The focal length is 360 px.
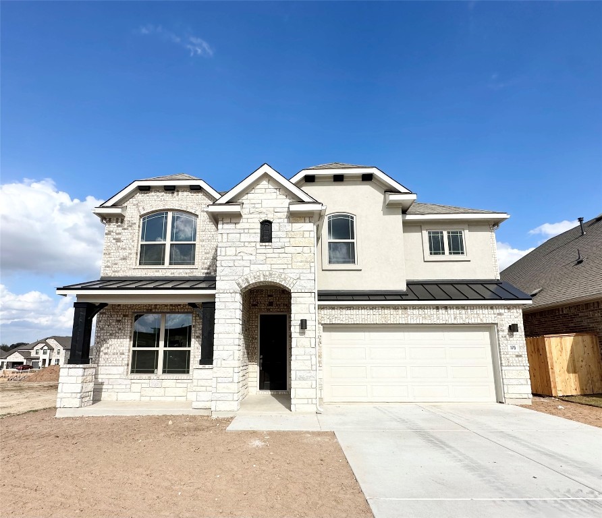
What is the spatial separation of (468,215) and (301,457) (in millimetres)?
10808

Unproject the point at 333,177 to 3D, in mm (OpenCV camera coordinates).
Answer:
(1177, -2949, 12922)

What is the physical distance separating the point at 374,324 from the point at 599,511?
710cm

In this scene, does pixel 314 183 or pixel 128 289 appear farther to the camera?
pixel 314 183

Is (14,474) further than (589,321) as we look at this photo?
No

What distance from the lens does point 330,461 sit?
5.78 metres

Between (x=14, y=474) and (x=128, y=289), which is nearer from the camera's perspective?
(x=14, y=474)

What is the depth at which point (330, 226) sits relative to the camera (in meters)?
12.8

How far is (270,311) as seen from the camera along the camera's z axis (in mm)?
12047

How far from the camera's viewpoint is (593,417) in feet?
29.4

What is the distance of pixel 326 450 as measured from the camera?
631 centimetres

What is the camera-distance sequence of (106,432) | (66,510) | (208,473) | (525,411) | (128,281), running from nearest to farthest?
(66,510) < (208,473) < (106,432) < (525,411) < (128,281)

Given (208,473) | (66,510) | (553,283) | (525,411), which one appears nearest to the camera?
(66,510)

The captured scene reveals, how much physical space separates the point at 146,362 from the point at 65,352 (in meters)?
54.9

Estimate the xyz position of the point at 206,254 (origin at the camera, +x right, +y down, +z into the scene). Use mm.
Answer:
(-3267, -152, 12469)

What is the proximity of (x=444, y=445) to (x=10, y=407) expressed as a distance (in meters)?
13.4

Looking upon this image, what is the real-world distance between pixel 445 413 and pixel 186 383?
7.57 m

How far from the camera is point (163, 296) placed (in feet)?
35.0

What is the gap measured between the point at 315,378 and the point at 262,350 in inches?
120

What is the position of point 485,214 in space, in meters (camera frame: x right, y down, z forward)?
(6.81, -1.63, 13.27)

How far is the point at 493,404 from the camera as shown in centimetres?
1051

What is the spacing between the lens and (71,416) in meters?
9.60

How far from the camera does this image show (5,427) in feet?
28.7
